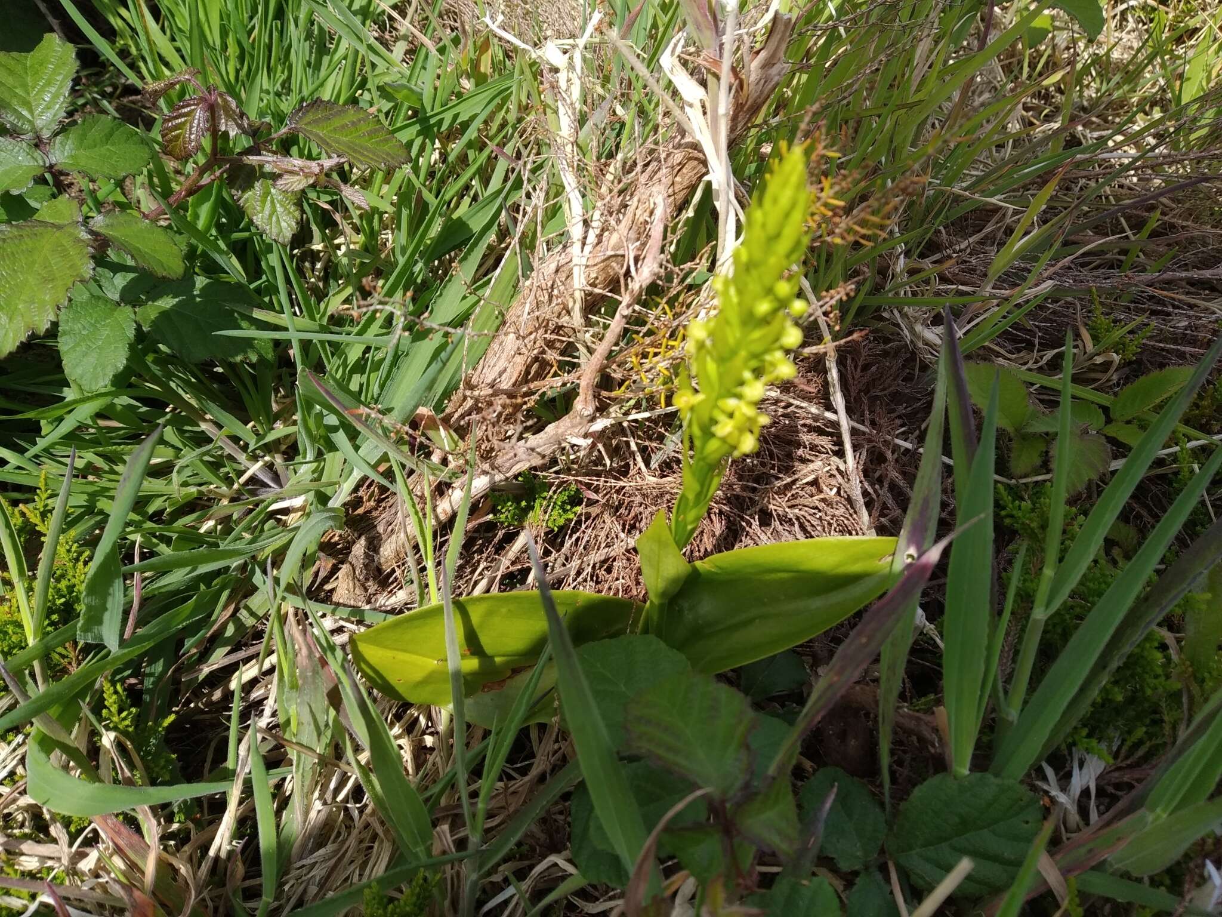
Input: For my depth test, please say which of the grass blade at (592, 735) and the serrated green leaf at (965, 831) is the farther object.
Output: The serrated green leaf, it's more distant.
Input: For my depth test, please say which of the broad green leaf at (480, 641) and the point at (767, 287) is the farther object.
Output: The broad green leaf at (480, 641), it's more distant.
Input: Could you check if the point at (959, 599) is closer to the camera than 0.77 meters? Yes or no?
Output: Yes.
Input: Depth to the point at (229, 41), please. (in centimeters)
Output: 47.3 centimeters or so.
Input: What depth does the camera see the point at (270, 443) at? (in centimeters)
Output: Roughly 44.3 centimeters.
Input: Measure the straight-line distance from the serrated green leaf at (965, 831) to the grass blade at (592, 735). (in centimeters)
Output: Best guess: 12.5 centimeters.
